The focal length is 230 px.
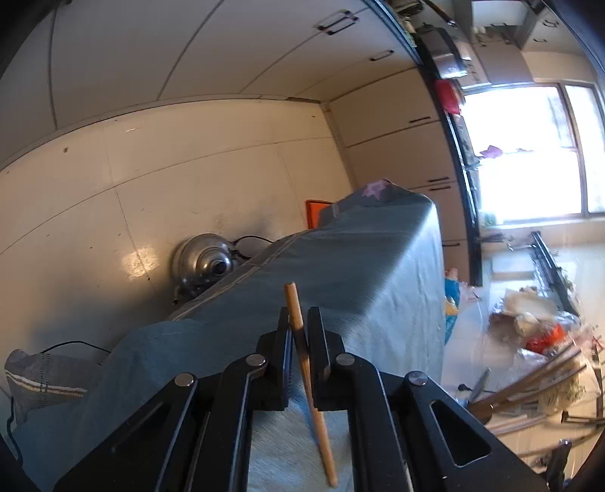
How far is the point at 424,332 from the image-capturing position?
1.057 ft

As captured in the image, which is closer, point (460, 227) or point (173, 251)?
point (173, 251)

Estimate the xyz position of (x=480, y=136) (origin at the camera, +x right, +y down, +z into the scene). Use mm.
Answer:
(1468, -950, 1283)

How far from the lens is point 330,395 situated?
0.217ft

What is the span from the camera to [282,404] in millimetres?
66

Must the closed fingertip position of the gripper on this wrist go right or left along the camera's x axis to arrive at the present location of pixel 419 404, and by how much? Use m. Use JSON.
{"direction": "right", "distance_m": 0.035}

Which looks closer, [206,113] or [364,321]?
[364,321]

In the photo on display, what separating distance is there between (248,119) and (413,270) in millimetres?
1025

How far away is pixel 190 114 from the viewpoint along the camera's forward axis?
74.0 centimetres

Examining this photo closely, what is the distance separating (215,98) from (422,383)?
1124 mm

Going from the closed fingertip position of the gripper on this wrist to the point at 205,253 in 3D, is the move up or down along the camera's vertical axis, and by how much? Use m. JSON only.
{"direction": "up", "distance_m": 0.034}

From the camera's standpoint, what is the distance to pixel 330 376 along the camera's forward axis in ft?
0.244

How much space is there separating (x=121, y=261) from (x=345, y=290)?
69.7 cm

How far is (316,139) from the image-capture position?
1.320 meters

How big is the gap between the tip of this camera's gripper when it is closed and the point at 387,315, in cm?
11.7

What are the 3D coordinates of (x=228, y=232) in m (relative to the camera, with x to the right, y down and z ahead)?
(-0.277, -0.080, 0.868)

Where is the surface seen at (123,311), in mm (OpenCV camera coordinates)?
(-553, 181, 556)

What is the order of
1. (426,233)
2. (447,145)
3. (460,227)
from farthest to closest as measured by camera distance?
(460,227), (447,145), (426,233)

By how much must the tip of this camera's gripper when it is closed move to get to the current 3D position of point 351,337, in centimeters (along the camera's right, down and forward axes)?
(3.7, 2.7, 3.0)

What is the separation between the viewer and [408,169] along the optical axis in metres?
1.256

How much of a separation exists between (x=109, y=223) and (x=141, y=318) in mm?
321

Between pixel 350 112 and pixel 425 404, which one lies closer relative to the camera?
pixel 425 404

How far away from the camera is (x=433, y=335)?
38.4 centimetres

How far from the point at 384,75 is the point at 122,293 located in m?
1.640

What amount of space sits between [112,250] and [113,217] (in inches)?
4.20

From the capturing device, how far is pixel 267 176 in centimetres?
102.3

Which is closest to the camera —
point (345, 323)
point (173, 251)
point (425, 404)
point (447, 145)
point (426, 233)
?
point (425, 404)
